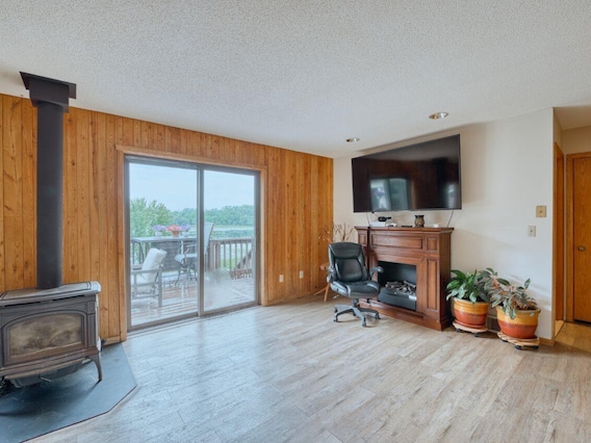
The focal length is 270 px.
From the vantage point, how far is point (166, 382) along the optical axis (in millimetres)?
2130

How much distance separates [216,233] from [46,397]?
2.24 metres

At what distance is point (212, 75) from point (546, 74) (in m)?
2.57

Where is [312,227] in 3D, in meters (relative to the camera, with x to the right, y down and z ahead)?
(0.28, 0.10, 4.73)

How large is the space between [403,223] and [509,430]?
2701mm

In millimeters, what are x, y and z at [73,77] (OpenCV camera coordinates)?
(-1735, -1123, 2054)

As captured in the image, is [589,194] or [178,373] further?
[589,194]

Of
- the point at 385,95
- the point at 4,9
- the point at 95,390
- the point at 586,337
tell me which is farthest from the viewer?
the point at 586,337

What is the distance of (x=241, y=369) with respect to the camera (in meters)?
2.32

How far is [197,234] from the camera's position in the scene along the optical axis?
3.50 metres

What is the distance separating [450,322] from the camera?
3.40m

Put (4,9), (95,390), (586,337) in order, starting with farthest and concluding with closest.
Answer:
(586,337)
(95,390)
(4,9)

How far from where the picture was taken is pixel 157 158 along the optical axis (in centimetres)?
317

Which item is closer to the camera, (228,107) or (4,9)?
(4,9)

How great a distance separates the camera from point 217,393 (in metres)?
2.00

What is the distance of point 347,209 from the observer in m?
4.81

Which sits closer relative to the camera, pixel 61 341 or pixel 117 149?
pixel 61 341

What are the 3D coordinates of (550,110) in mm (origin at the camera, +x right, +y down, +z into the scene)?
(2543, -1106, 2844)

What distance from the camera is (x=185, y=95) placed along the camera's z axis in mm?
2404

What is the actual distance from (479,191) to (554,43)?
1.84 metres

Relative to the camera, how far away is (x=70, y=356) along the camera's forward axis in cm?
203

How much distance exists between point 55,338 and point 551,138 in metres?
4.80

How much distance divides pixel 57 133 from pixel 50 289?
1.26 m
